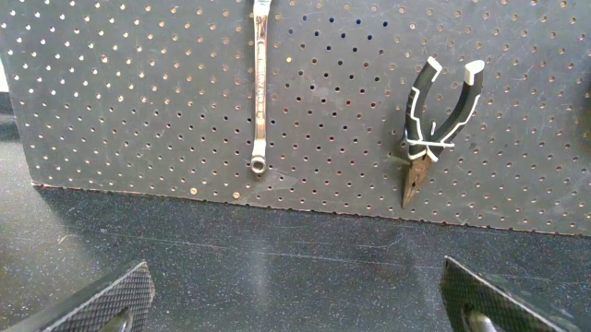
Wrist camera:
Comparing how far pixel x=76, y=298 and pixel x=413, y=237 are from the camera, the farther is pixel x=413, y=237.
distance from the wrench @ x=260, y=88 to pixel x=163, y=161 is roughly 15 cm
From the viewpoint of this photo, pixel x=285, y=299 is 26 cm away.
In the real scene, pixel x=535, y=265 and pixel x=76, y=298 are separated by 39 cm, point to point.
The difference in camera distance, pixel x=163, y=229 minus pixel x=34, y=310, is 9 cm.
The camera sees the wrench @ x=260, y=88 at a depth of 31 cm.
